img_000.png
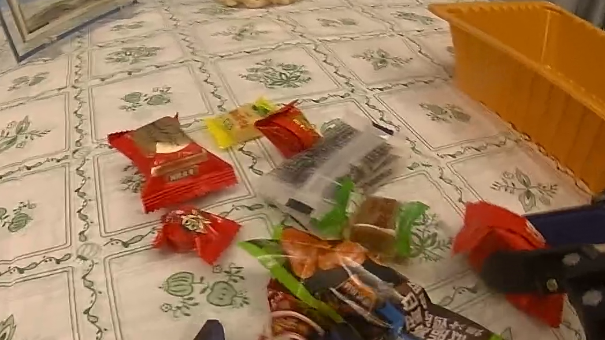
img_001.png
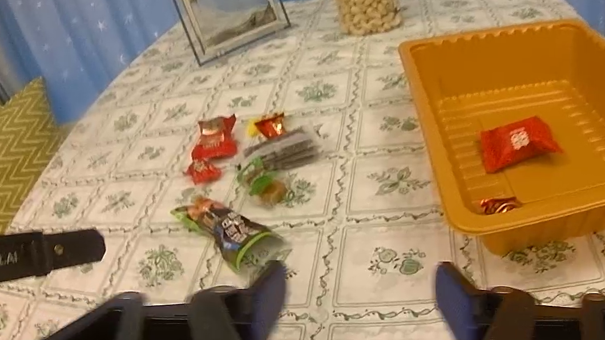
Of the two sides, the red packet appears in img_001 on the right.
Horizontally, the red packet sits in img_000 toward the left.
